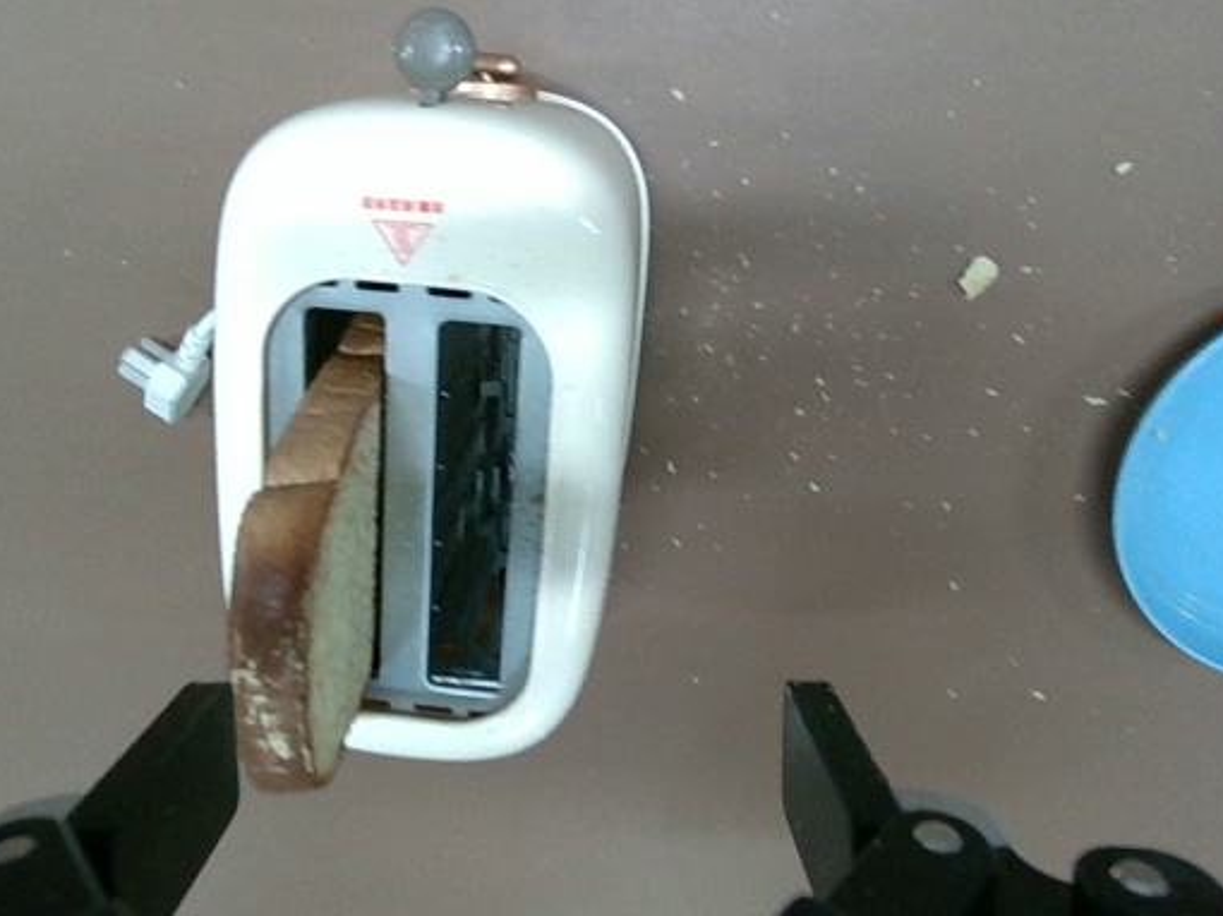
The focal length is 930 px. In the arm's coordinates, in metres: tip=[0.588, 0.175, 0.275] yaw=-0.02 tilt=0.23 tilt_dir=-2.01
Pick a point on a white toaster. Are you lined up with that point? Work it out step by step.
White toaster: at (435, 461)
Spot straight below the gripper: (574, 439)
Error right in the image: about -0.045 m
Error up in the image: about -0.011 m
Image right, in the arm's axes = (cos(yaw), sin(yaw)) = (cos(-0.02), sin(-0.02)) = (1.000, -0.020)
Image up, in the arm's axes = (-sin(yaw), cos(yaw)) = (0.020, 1.000)
Move = error right * image right + error up * image up = -0.045 * (1.000, -0.020) + (-0.011) * (0.020, 1.000) = (-0.045, -0.010) m
New position = tip + move = (0.588, 0.175) + (-0.045, -0.010) = (0.543, 0.165) m
Length of the move = sqrt((-0.045)^2 + (-0.010)^2) = 0.046 m
Lined up (within 0.02 m)? 0.046 >= 0.02, so no
